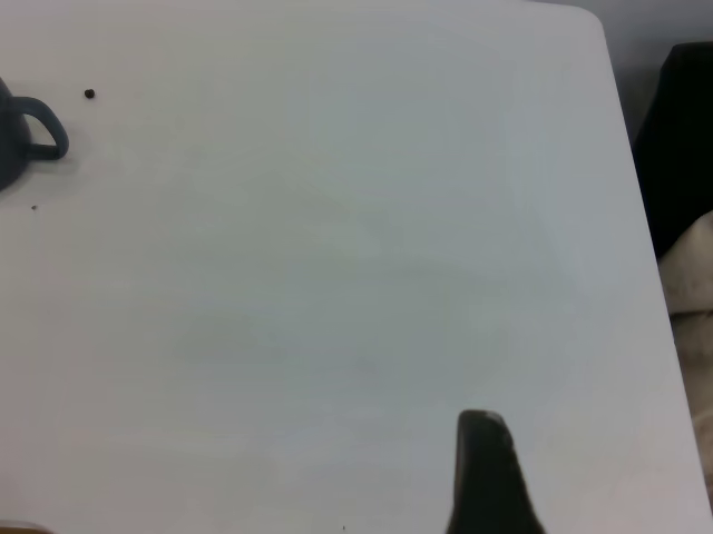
Does the spot at x=95, y=416 lie farther from the camera than the spot at x=23, y=183?
=> no
Does the spot at x=468, y=20 lie farther from the camera than the spot at x=611, y=298?
=> yes
What depth does the camera see the spot at x=608, y=265 at? Report lengths in mm.
=> 581 millimeters
Checking: how far is the spot at x=608, y=265 from the spot at x=468, y=20? Report lengths in mm.
=> 312 millimeters
How far is it from the spot at x=95, y=416 over to the spot at x=23, y=183? Report lengths in mm.
=> 221 millimeters
